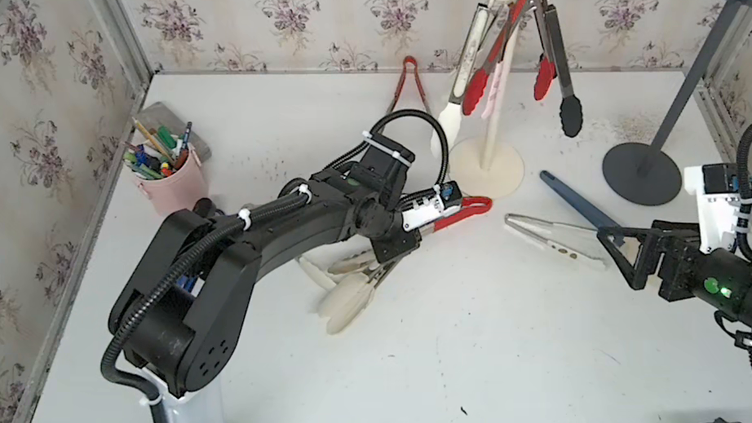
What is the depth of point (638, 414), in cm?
81.6
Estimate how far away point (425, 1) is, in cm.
115.8
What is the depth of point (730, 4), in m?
0.777
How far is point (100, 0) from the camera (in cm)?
108.1
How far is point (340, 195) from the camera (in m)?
0.669
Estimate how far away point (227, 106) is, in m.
1.183
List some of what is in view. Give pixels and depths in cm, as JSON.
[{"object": "dark grey utensil rack stand", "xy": [628, 169], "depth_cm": 110.4}, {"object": "coloured pens in bucket", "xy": [158, 152], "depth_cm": 97.8}]
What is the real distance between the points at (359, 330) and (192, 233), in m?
0.457
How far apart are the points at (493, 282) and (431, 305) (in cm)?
10.5
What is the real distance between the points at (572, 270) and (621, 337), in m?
0.120
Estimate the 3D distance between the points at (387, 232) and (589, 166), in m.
0.464
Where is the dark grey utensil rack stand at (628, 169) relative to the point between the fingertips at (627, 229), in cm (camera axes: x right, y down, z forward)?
14.6, -4.4, 40.2
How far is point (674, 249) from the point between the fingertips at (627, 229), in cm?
10.2
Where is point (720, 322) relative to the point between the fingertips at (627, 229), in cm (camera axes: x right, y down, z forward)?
5.8, 7.7, -10.1
